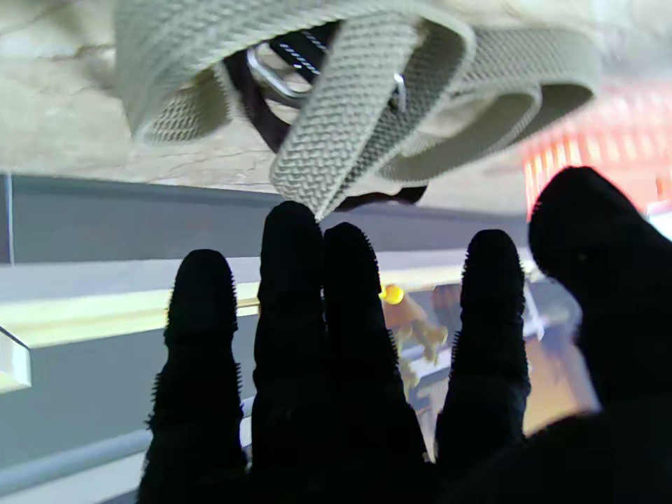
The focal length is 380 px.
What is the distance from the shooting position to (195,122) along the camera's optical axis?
9.37 inches

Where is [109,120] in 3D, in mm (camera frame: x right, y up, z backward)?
(-161, 94, -283)

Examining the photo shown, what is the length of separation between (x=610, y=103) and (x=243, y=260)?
41.5 cm

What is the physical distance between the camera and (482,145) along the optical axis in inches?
11.91

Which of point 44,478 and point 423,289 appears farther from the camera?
point 423,289

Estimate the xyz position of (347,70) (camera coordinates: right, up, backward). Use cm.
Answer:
(0.5, 7.7, -16.2)

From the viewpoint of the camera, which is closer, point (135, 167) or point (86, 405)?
point (86, 405)

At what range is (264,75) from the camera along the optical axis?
0.243 meters

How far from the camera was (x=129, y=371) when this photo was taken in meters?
0.361

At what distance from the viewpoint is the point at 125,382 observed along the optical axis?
0.357 metres

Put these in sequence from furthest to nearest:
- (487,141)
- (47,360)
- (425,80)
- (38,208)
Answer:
(38,208) → (47,360) → (487,141) → (425,80)

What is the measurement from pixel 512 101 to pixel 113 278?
38.1cm

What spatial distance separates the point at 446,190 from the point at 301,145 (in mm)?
467

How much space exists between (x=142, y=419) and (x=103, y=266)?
0.147m

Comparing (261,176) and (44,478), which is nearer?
(44,478)

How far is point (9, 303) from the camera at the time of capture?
329mm

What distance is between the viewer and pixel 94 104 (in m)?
0.260

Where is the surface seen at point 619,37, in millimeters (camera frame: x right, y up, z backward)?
(186, 141, -235)

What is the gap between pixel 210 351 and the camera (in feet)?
0.366

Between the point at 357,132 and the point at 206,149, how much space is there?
0.702 feet

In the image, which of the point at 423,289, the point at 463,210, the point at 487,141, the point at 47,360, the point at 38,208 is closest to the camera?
the point at 487,141

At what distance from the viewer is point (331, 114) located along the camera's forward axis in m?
0.172

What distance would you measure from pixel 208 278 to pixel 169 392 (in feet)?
0.110
